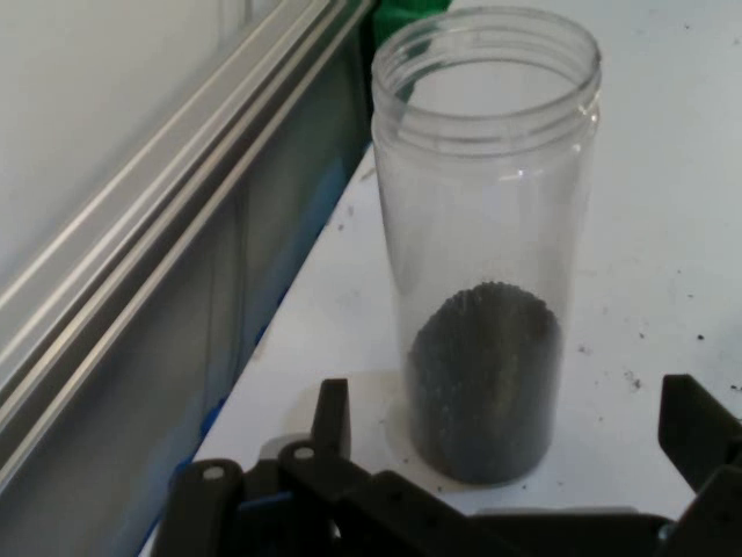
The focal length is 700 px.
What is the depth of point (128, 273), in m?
0.448
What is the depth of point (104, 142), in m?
0.528
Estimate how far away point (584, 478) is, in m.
0.293
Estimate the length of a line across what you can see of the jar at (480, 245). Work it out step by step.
Actual span ≈ 5.7 cm
Edges: (387, 245), (575, 245)
Span in the image = 575 - 387 = 188 px
